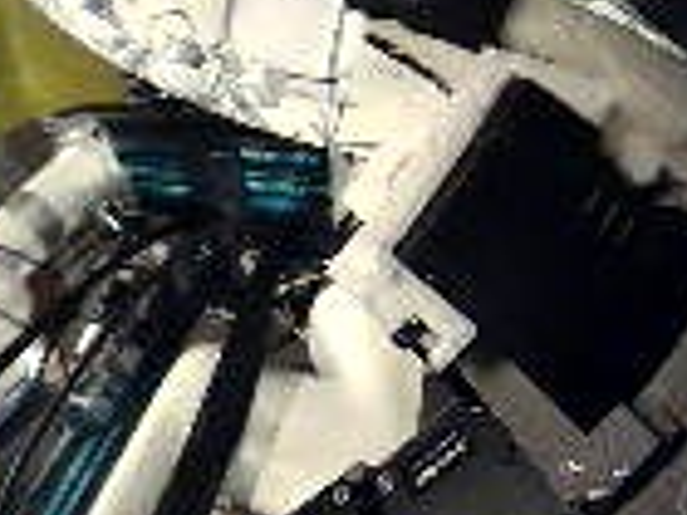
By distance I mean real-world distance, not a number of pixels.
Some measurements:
Straight-line distance, the spot at pixel (154, 22) to the spot at pixel (139, 7): 0.8 inches.
Comparing how far the spot at pixel (252, 458) and the spot at pixel (139, 7) are from the camera, the farther is the spot at pixel (139, 7).
The z-distance from the camera to the spot at pixel (154, 22) is 10.3 inches.
A string stretched from the spot at pixel (80, 134) to the spot at pixel (51, 41) would measure 22.2 inches.
In this image, the depth of the spot at pixel (80, 134) is roughly 17.4 inches.
The spot at pixel (51, 41) lies at roughly 26.7 inches from the camera.
The spot at pixel (306, 193) has a depth from the camera of 18.0 inches.
The spot at pixel (228, 429) lies at roughly 7.8 inches from the camera.
